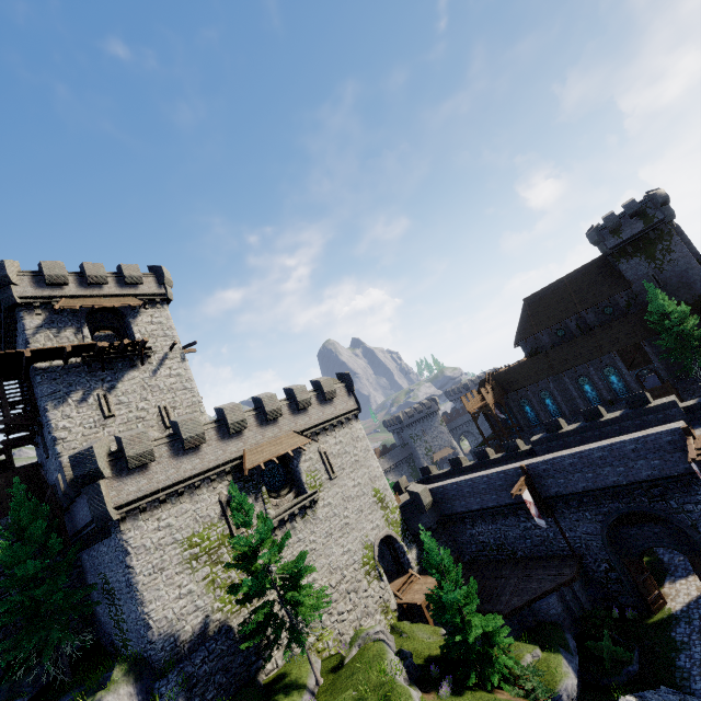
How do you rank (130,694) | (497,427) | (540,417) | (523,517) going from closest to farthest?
(130,694)
(523,517)
(540,417)
(497,427)

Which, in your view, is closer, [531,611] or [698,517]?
[698,517]

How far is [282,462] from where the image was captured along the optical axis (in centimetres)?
2623

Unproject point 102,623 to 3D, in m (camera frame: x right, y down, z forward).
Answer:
(-16.88, 18.59, 23.84)

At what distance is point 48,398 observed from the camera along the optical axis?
22938mm

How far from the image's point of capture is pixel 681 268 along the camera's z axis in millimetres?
39625

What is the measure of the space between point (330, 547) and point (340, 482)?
463cm

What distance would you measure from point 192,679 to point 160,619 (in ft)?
10.2

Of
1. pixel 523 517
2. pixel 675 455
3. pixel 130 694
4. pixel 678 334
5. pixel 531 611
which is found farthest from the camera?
pixel 678 334

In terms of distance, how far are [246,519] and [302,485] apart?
23.8 feet

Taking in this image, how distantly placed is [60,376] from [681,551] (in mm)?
42035

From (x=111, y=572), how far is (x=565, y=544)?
29854mm

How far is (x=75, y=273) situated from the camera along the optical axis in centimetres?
2703

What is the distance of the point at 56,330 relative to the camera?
81.8 feet

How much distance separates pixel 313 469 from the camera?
27.0 meters

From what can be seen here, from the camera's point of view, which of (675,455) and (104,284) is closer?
(675,455)

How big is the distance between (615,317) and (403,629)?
42881mm

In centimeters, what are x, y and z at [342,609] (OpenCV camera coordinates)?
(-54, 1692, 2289)

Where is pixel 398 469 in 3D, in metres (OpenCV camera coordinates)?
(10.66, 26.60, 78.44)

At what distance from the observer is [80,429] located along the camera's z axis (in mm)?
23266

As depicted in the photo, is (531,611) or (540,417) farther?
(540,417)

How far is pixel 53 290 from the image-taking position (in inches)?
1003

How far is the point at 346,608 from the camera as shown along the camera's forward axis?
76.3 ft
